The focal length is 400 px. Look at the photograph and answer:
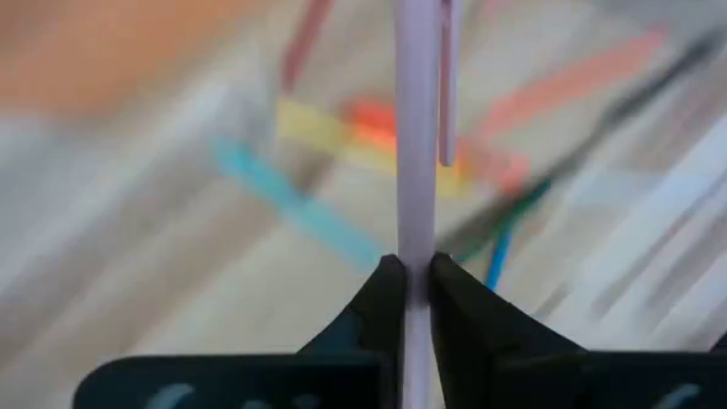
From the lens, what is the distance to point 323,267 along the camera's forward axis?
27.5 centimetres

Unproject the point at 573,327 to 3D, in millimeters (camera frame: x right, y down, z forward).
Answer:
(167, 98, 309)

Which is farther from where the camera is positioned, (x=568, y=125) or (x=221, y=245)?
(x=568, y=125)

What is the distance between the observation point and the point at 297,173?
10.69 inches

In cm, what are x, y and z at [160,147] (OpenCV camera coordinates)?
(-12.8, -3.6, 25.6)

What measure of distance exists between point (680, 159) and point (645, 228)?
70mm

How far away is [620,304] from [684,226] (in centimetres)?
9.2

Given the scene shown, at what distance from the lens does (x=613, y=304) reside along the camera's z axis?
0.32 meters

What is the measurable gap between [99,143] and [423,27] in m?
0.24

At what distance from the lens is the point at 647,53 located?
0.32 m

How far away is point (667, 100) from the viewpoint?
32.6 centimetres

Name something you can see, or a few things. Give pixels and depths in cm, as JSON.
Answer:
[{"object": "pale pen", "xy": [415, 127], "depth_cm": 9.2}]

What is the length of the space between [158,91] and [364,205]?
15.0cm

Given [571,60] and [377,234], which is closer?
[377,234]

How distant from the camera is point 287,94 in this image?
0.27 meters

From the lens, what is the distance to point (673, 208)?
327 mm

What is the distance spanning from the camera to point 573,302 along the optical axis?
309 mm

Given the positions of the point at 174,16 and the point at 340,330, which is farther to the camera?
the point at 174,16
